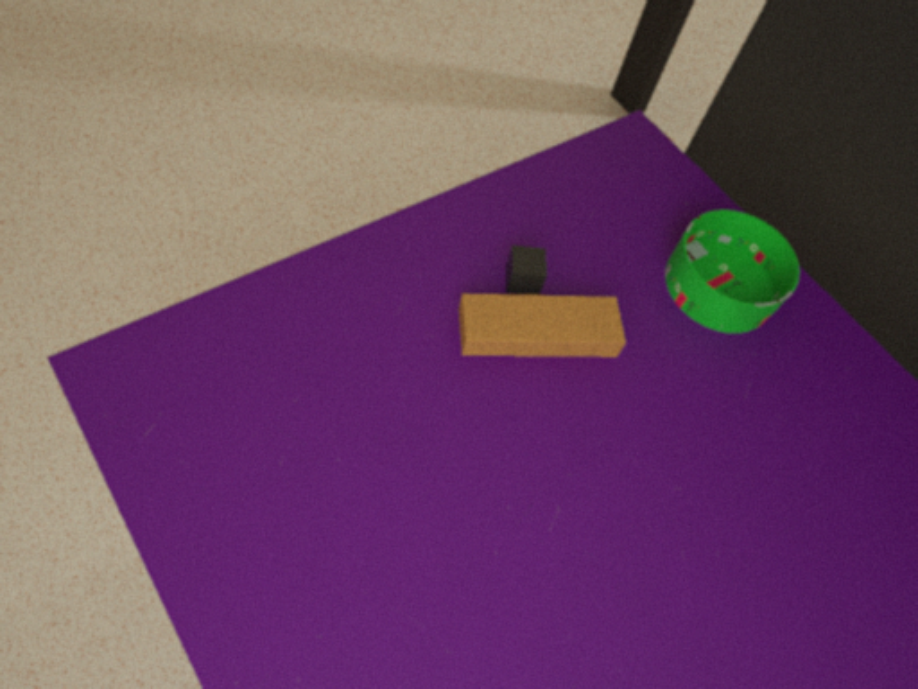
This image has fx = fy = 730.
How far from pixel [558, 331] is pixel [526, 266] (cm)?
Around 8.1 cm

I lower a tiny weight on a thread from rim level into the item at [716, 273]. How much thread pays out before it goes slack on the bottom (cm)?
Around 5.0 cm

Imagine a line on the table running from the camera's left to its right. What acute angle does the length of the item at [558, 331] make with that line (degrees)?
Around 4°

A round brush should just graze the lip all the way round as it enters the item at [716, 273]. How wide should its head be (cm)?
Around 12.6 cm

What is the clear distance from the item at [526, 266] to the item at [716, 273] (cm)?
Around 15.0 cm

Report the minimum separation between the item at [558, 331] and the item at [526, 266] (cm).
Around 2.0 cm

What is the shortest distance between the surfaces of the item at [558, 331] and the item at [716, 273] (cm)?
Around 8.3 cm

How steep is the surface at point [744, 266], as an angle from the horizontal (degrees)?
Around 1°

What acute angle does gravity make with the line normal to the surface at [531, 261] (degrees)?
Around 0°

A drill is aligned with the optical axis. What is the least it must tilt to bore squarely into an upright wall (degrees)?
Around 58°

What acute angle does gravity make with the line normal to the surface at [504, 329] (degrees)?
Around 0°

